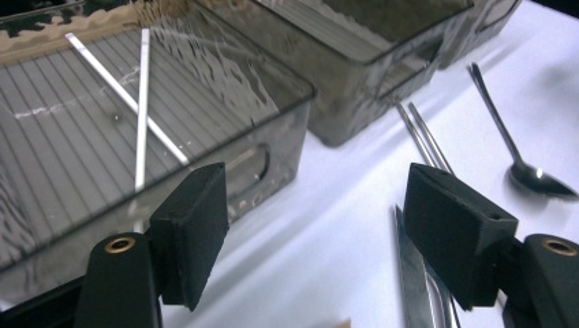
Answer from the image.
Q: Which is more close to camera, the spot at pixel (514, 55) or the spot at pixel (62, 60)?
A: The spot at pixel (62, 60)
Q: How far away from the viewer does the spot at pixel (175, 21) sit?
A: 242 mm
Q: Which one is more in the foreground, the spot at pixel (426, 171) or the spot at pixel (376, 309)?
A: The spot at pixel (426, 171)
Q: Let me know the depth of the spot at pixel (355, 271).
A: 177 mm
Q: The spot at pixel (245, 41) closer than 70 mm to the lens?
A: No
